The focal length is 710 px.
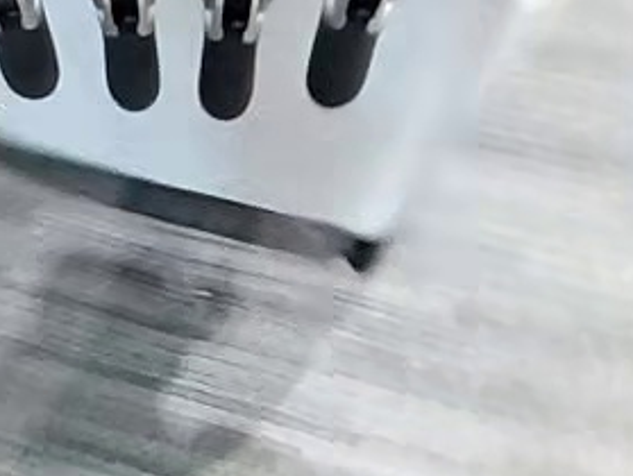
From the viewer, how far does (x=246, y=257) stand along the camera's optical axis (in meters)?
0.66

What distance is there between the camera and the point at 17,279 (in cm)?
64.0

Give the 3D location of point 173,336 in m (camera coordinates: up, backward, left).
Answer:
(-0.090, -0.638, 0.128)

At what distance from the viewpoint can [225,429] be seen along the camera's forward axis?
0.62 meters

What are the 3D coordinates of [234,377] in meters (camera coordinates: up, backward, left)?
(-0.123, -0.633, 0.072)

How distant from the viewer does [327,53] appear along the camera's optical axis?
18.6cm

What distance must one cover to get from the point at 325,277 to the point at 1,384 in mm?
312

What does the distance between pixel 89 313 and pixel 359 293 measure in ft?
0.80

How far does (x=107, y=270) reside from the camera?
2.127ft

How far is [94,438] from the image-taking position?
612 millimetres

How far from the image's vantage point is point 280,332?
0.65 metres

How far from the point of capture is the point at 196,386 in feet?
2.06

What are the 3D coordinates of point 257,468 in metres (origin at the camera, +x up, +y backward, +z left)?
(-0.194, -0.615, 0.051)

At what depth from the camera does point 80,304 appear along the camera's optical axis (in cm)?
64.0
